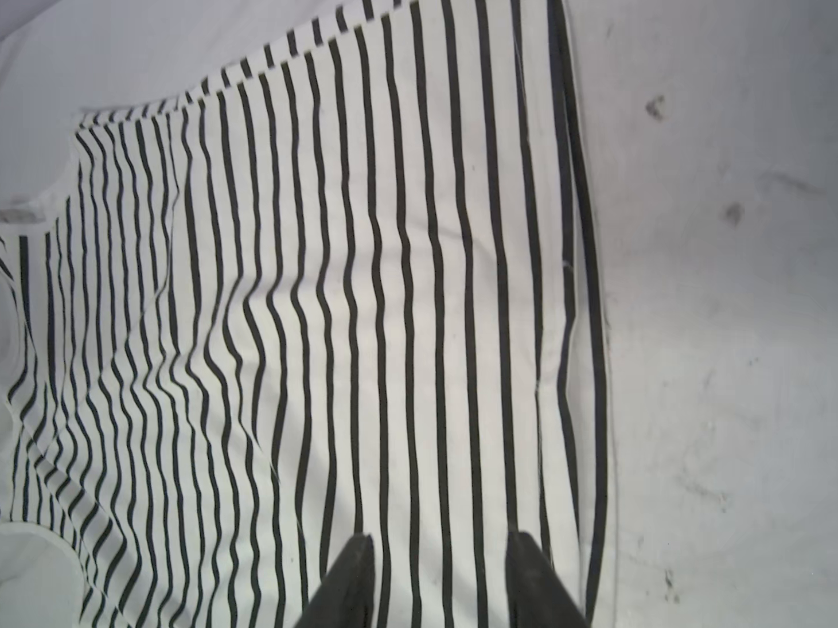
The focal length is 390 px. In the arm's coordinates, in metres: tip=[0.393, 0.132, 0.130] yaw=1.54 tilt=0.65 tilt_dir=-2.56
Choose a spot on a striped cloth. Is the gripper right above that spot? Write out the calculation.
Striped cloth: pixel (337, 327)
Spot straight below the gripper: (519, 448)
Error right in the image ≈ -0.110 m
Error up in the image ≈ 0.061 m
Image right, in the arm's axes = (cos(yaw), sin(yaw)) = (cos(1.54), sin(1.54)) = (0.031, 1.000)
Image up, in the arm's axes = (-sin(yaw), cos(yaw)) = (-1.000, 0.031)
Move = error right × image right + error up × image up = -0.110 × (0.031, 1.000) + 0.061 × (-1.000, 0.031) = (-0.064, -0.108) m
New position = tip + move = (0.393, 0.132) + (-0.064, -0.108) = (0.329, 0.024) m
Distance to move = √((-0.064)² + (-0.108)²) = 0.126 m
Lined up (within 0.02 m)? 0.126 ≥ 0.02, so no
